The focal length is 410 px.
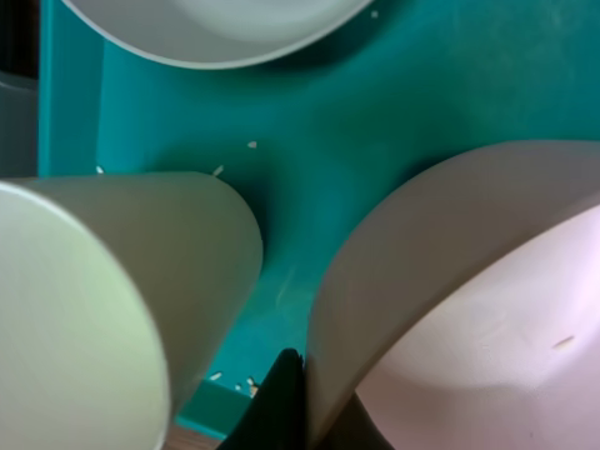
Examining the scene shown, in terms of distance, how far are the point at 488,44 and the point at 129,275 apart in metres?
0.120

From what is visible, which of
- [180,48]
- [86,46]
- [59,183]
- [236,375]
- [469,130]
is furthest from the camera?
[236,375]

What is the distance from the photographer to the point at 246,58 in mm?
95

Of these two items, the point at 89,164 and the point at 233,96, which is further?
the point at 89,164

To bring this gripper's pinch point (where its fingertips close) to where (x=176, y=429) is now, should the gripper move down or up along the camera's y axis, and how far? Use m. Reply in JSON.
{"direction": "down", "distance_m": 0.068}

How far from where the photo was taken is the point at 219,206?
13.2cm

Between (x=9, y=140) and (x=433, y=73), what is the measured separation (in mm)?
159

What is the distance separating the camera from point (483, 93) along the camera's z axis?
127 mm

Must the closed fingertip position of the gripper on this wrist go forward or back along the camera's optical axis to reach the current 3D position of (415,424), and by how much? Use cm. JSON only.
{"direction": "forward", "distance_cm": 2.9}

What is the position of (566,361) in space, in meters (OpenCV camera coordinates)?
(0.081, 0.041, 0.121)

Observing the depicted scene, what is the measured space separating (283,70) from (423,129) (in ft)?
0.170

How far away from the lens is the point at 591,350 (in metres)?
0.116

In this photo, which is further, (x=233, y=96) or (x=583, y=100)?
(x=233, y=96)

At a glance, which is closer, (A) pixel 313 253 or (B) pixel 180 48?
(B) pixel 180 48

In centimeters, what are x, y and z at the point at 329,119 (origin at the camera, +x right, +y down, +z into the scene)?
(1.0, -3.7, 14.1)

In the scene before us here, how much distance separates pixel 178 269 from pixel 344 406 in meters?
0.047

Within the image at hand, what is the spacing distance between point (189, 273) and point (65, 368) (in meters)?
0.047

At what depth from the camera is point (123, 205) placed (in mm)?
90

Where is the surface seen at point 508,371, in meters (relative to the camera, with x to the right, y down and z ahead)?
(0.067, 0.047, 0.129)

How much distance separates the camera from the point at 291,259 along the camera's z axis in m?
0.159

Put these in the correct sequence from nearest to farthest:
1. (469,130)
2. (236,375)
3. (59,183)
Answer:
(59,183), (469,130), (236,375)

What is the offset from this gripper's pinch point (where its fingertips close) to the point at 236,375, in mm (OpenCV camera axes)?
(-29, 33, 86)

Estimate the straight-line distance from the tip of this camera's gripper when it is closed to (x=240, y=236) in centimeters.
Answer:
5.4

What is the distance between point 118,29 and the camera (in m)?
0.105

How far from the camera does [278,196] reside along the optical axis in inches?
6.03

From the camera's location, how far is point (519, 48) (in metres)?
0.121

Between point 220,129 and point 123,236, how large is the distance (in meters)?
0.081
